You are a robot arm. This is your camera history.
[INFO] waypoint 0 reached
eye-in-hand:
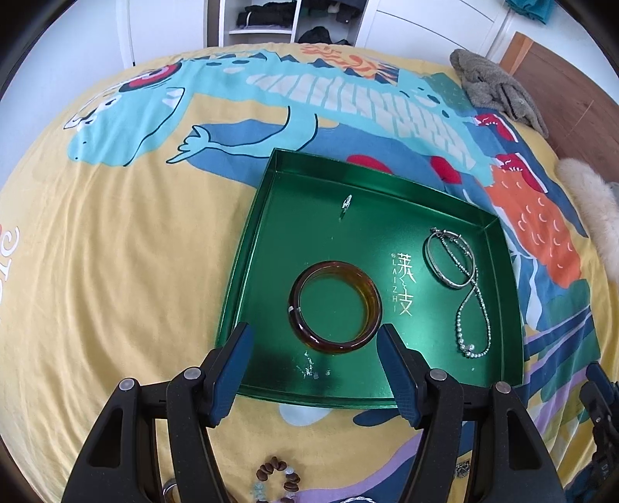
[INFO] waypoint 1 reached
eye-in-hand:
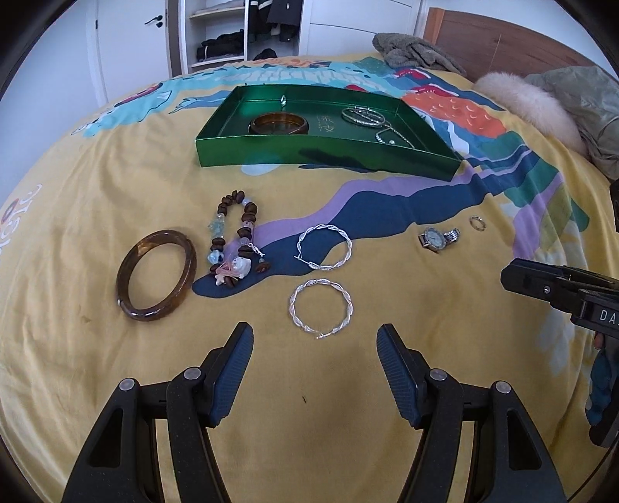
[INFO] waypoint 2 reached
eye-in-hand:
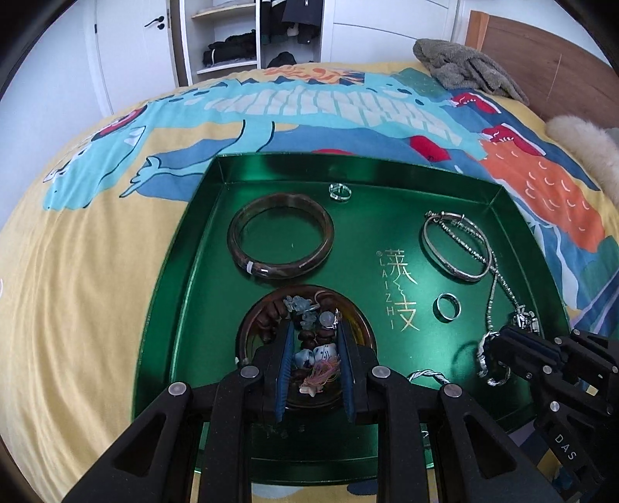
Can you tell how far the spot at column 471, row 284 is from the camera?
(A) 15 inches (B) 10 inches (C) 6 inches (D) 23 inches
C

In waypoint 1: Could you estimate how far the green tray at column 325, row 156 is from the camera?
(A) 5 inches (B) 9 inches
B

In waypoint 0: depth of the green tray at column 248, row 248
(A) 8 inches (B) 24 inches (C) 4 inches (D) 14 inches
A

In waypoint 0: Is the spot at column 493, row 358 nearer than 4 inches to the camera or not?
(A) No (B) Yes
A

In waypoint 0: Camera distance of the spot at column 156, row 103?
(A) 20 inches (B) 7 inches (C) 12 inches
C

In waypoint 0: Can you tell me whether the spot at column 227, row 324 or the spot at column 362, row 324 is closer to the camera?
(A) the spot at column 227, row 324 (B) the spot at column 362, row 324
A

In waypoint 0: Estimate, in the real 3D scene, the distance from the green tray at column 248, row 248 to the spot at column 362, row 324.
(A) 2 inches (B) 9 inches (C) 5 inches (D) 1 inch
C

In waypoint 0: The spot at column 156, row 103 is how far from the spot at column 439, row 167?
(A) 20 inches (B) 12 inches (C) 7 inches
A

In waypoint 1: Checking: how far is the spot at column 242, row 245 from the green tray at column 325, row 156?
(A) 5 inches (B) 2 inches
A

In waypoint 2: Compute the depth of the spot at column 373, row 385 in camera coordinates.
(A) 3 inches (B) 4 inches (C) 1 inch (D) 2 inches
A

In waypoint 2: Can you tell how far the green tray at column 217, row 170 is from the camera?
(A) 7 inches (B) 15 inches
A

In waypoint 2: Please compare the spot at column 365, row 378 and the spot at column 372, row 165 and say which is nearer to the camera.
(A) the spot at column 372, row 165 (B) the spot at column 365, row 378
B

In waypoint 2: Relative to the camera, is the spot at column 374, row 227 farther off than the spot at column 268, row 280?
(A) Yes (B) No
A

